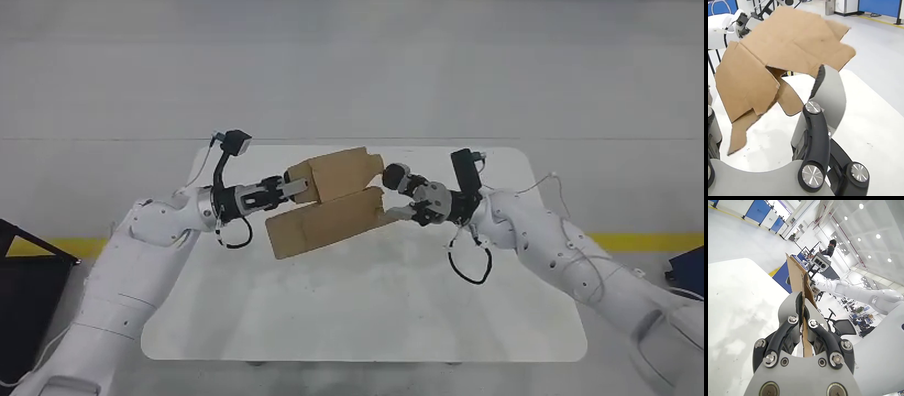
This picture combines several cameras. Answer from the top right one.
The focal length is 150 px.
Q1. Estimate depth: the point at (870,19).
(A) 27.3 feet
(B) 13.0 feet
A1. (B) 13.0 feet

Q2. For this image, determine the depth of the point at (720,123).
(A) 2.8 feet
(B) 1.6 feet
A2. (B) 1.6 feet

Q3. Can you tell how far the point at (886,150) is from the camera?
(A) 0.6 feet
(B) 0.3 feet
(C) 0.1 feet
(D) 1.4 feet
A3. (D) 1.4 feet

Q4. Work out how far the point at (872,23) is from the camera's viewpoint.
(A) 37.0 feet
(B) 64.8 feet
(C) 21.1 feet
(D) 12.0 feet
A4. (D) 12.0 feet

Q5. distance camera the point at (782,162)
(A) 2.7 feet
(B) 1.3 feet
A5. (B) 1.3 feet

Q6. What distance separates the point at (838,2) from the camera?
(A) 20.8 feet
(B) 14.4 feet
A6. (B) 14.4 feet

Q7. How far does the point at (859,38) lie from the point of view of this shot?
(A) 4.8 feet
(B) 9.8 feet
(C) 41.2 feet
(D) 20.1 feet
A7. (B) 9.8 feet

